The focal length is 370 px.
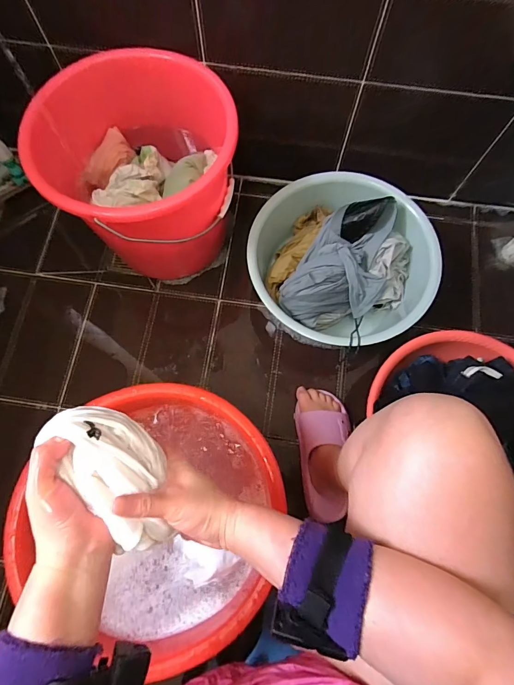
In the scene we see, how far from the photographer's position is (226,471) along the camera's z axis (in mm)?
549

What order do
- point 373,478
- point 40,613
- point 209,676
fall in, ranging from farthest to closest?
1. point 209,676
2. point 373,478
3. point 40,613

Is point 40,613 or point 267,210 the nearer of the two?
point 40,613

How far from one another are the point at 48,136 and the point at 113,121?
13.9 centimetres

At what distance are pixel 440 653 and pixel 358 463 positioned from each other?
0.158m

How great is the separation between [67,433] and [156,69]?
70.5cm

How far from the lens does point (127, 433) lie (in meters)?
0.354

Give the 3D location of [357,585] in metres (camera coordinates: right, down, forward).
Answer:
(0.078, 0.189, 0.288)

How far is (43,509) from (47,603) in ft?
0.218

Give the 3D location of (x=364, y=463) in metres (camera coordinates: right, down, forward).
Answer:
(0.108, 0.122, 0.373)

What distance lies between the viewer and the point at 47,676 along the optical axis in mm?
257

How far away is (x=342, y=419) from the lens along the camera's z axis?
750 mm

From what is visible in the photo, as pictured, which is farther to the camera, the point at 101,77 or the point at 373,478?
the point at 101,77

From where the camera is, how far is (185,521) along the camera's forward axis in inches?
12.91

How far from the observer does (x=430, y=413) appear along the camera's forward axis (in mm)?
338

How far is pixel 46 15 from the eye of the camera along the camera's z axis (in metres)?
0.762

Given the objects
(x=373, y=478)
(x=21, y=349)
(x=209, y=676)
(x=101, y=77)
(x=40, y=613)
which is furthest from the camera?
(x=21, y=349)

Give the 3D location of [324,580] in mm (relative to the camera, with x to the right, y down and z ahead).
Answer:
(54, 191, 296)

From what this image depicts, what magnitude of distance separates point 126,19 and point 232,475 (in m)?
1.007

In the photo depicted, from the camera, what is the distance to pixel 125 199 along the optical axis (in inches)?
27.77

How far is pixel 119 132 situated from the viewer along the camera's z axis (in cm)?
77.4

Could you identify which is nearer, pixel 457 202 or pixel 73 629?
pixel 73 629

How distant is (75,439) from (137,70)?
0.706 metres
